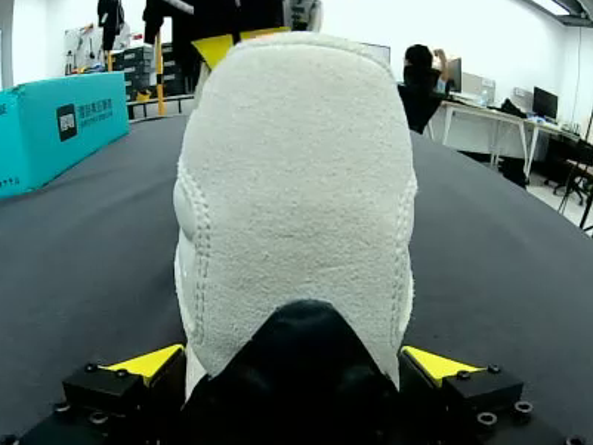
1. Check which of the spot at (473, 79) and the spot at (312, 289) is farther from the camera.
The spot at (473, 79), by depth.
2. Say the depth of the spot at (391, 163).
3.2 inches from the camera.
3. Could you estimate how far the spot at (410, 383) is from the camera?
It's roughly 3.6 inches from the lens.
